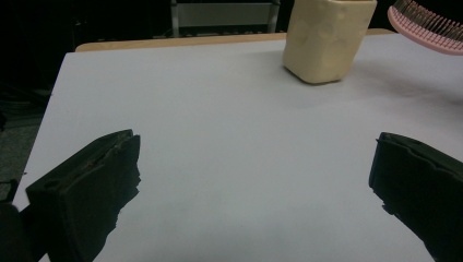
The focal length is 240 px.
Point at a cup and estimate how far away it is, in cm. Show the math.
Location: (327, 37)
Edges: (286, 42), (360, 42)
Apparent span = 360 - 286 = 74 px
Physical span ~ 9.9 cm
Depth = focal length * physical span / apparent span = 240 * 9.9 / 74 = 32.1 cm
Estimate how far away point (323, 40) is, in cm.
29.9
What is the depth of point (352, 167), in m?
0.225
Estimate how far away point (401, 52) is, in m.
0.486
